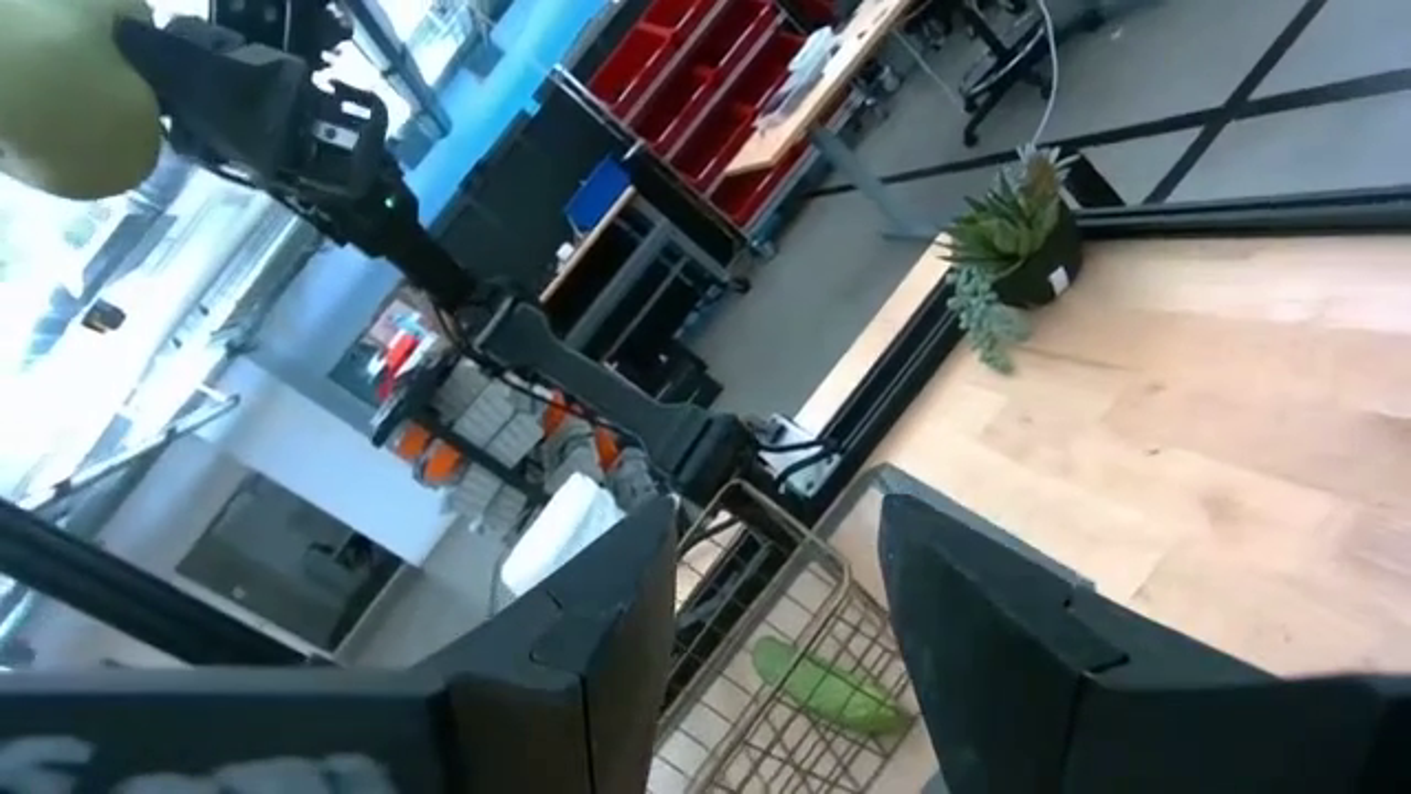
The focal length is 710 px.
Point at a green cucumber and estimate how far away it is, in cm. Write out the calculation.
Pixel: (841, 695)
Edges: (817, 718), (837, 669)
Size in pixels = √((837 − 817)² + (718 − 669)²) = 53 px
Real size ≈ 3.7 cm
Depth = focal length × real size / size in pixels = 710 × 3.7 / 53 = 49.6 cm
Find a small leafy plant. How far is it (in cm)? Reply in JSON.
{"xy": [1002, 230], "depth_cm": 55.9}
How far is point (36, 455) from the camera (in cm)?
354.5
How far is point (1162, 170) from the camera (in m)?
1.966
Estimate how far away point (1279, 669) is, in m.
0.310
